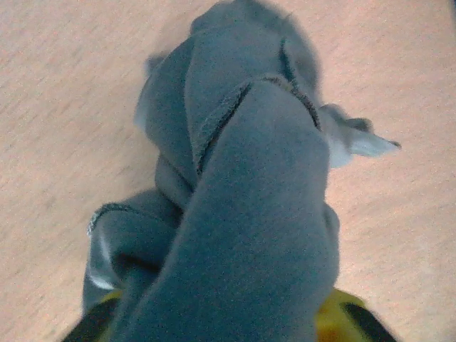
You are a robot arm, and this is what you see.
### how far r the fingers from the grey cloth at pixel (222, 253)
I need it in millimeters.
Distance is 33 mm.

